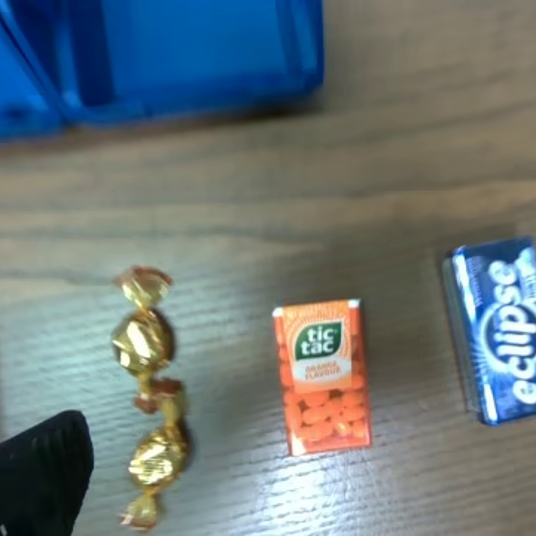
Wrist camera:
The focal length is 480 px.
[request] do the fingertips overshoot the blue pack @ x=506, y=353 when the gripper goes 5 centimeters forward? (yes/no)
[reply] No.
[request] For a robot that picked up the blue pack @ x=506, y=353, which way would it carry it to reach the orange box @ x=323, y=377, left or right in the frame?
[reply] left
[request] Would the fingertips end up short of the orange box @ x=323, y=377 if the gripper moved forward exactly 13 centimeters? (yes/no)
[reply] No.
